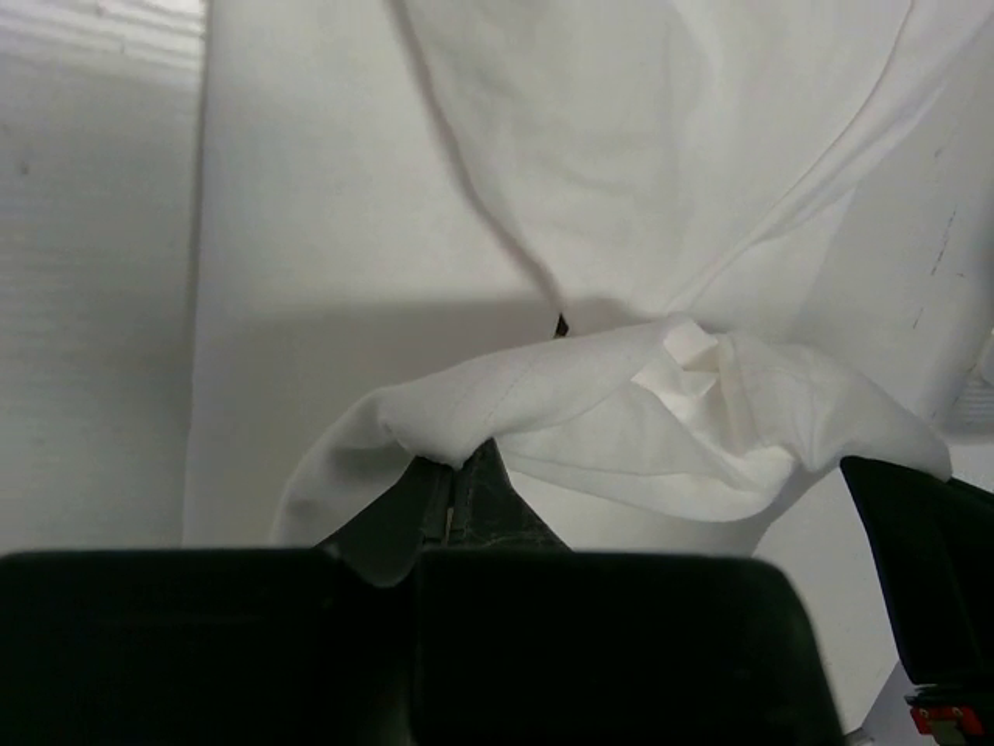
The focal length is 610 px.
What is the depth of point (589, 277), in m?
0.23
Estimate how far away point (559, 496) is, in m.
0.28
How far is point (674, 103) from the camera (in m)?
0.21
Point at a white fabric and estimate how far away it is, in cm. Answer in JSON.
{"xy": [677, 420], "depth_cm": 20.1}
